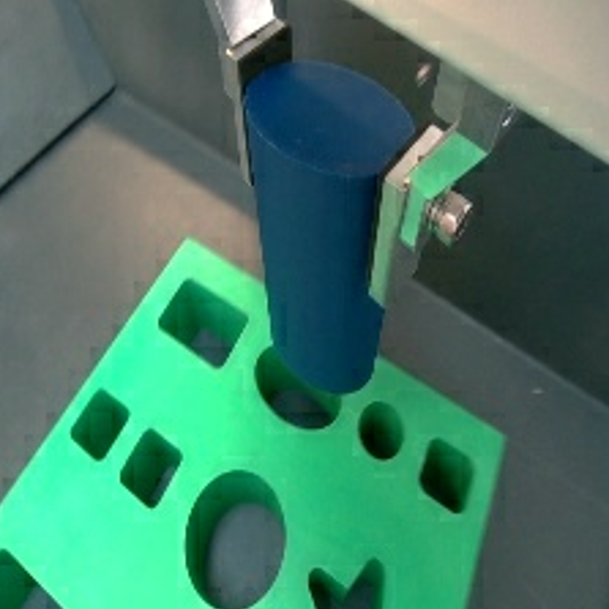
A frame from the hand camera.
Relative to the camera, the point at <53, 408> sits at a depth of 307mm.
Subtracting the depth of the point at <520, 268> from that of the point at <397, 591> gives -77mm.
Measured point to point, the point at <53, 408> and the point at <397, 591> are 254mm apart.
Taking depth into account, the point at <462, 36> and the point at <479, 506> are 206mm apart.
